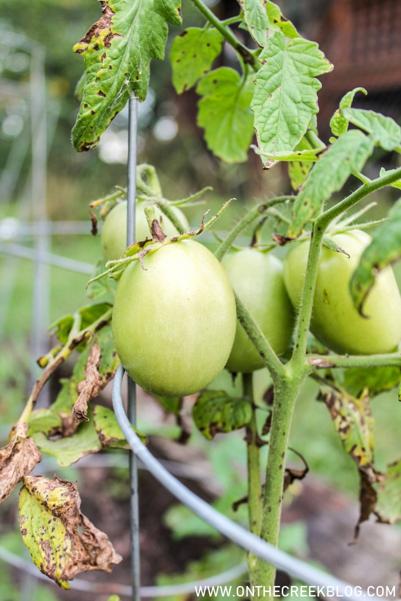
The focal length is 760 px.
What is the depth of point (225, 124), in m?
0.483
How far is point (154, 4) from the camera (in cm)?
34.3
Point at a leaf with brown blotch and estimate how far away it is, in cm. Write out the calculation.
Pixel: (61, 531)
Edge pixels: (24, 478), (87, 570)
Apparent span = √((87 − 24)² + (570 − 478)²) = 112 px
True span ≈ 4.7 cm
Distance = focal length × true span ÷ apparent span = 760 × 4.7 ÷ 112 = 31.9 cm
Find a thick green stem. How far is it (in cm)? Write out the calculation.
Pixel: (276, 471)
Edge pixels: (261, 597), (286, 375)
Apparent span = √((286 − 261)² + (597 − 375)²) = 223 px
True span ≈ 10.1 cm
Distance = focal length × true span ÷ apparent span = 760 × 10.1 ÷ 223 = 34.4 cm
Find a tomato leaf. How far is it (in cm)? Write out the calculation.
Pixel: (286, 91)
Edge pixels: (273, 151), (297, 38)
Apparent span = √((297 − 273)² + (151 − 38)²) = 116 px
True span ≈ 5.1 cm
Distance = focal length × true span ÷ apparent span = 760 × 5.1 ÷ 116 = 33.4 cm
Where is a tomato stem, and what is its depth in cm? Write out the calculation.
Pixel: (253, 474)
Edge pixels: (249, 375), (255, 584)
Apparent span = √((255 − 249)² + (584 − 375)²) = 209 px
True span ≈ 10.8 cm
Distance = focal length × true span ÷ apparent span = 760 × 10.8 ÷ 209 = 39.3 cm
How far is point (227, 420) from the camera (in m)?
0.409
